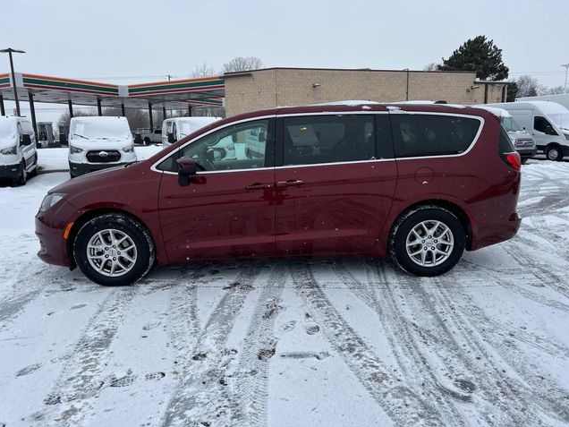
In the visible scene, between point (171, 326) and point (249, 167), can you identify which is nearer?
point (171, 326)

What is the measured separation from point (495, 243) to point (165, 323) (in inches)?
138

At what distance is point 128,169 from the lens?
4.45 m

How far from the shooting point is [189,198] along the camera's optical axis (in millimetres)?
4279

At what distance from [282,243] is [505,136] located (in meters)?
2.68

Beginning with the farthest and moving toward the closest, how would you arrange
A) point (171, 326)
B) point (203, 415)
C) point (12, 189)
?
point (12, 189) > point (171, 326) > point (203, 415)

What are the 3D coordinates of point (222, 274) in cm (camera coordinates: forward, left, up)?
(477, 69, -68)

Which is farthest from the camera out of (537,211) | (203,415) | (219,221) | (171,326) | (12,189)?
(12,189)

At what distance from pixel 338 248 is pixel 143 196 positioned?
6.76 ft

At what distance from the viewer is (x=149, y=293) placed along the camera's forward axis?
4272 mm

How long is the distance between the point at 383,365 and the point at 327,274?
180 centimetres

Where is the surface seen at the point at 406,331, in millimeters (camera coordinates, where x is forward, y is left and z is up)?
(3433, -980, -947)

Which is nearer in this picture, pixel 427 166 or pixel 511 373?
pixel 511 373

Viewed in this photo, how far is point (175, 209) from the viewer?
4.29m

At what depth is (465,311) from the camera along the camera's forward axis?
3.78 metres

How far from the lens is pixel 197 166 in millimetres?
4295

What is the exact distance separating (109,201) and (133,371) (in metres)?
1.92

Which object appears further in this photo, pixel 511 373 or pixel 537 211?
pixel 537 211

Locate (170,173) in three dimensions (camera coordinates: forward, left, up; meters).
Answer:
(4.35, 1.16, 0.41)

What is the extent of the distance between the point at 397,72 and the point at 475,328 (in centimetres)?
2782

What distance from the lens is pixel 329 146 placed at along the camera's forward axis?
4406 millimetres

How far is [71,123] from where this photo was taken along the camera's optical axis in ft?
46.1

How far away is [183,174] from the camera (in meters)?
4.24
